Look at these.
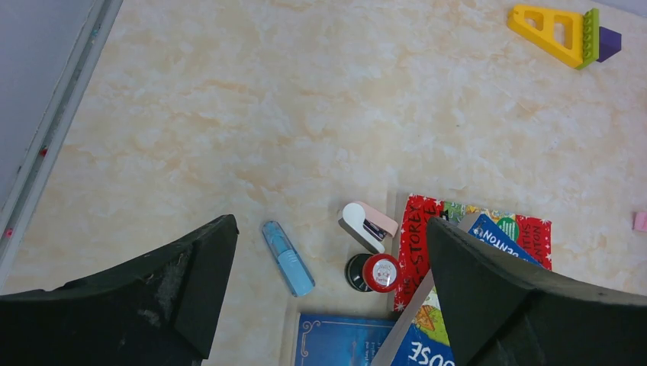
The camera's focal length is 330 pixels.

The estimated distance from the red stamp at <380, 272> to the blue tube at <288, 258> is 4.0 inches.
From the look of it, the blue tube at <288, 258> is 13.6 inches from the camera.
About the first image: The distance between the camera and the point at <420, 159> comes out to 16.6 inches.
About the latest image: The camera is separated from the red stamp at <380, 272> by 11.7 inches.
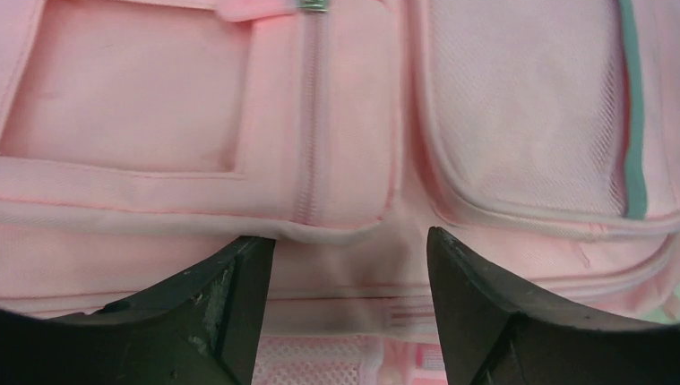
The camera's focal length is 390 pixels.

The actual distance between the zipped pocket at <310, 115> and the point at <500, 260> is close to 3.8 inches.
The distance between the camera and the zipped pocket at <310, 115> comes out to 5.7 inches.
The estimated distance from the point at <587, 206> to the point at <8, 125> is 8.8 inches.
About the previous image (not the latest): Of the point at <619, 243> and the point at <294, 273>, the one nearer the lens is the point at <294, 273>.
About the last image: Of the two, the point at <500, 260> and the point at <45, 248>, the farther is the point at <500, 260>.
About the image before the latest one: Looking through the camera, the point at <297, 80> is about 16.5 inches away.
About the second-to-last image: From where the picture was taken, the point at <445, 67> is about 18.4 inches away.
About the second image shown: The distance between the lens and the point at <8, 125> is 5.6 inches.
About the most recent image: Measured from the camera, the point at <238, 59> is 6.2 inches away.
